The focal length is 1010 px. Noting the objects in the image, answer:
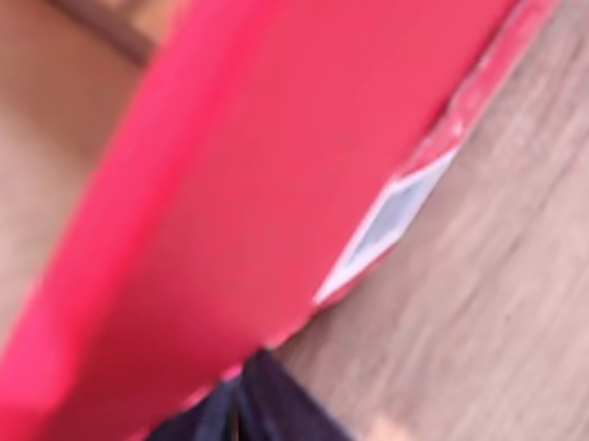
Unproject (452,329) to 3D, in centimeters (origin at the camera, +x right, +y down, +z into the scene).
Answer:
(2.8, 2.0, 18.8)

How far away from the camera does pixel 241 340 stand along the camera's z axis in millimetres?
119

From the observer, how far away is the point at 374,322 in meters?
0.193

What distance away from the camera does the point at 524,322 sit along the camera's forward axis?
18.4cm

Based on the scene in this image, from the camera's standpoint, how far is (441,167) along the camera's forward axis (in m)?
0.177

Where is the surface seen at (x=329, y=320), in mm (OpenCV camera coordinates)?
(7, 19, 196)

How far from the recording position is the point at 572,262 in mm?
180

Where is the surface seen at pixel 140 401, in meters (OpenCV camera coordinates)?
(-0.015, 0.017, 0.098)

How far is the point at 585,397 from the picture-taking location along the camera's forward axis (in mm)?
181

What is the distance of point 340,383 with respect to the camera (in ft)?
0.646

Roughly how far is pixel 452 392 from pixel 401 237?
29mm

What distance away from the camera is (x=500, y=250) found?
0.183 metres

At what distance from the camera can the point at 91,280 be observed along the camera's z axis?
0.078m
